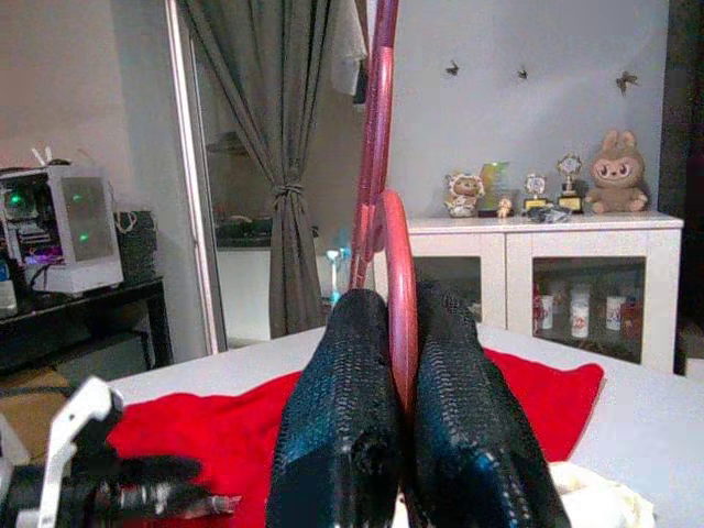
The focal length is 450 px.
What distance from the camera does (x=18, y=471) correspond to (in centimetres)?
33.6

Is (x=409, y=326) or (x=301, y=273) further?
(x=301, y=273)

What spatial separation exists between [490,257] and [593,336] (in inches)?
12.71

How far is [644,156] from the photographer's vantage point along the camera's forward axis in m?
1.267

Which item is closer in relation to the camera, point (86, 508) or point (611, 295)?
point (86, 508)

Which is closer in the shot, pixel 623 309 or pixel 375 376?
pixel 375 376

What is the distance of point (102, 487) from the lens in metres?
0.338

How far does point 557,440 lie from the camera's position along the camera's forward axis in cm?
49.2

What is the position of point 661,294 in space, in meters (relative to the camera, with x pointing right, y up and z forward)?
(0.702, -0.077, 0.995)

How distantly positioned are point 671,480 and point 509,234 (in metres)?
0.758

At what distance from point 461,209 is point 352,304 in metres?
1.406

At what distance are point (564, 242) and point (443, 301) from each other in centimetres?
110.0

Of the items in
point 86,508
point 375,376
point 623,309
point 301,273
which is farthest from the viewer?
point 301,273

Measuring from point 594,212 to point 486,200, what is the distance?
0.306m

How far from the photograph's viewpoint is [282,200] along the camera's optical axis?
168.4 centimetres

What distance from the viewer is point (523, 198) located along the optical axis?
1.361 metres

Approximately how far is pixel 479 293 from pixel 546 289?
16.7 centimetres

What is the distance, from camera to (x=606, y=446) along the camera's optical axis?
18.74 inches

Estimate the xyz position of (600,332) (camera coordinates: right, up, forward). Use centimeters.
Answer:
(62.6, -18.3, 110.8)

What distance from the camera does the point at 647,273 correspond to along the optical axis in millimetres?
1000

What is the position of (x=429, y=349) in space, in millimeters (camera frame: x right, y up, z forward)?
(12, -14, 70)

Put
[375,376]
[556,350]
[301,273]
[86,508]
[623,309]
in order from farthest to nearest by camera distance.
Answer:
[301,273]
[623,309]
[556,350]
[86,508]
[375,376]

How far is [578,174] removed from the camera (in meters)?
1.316
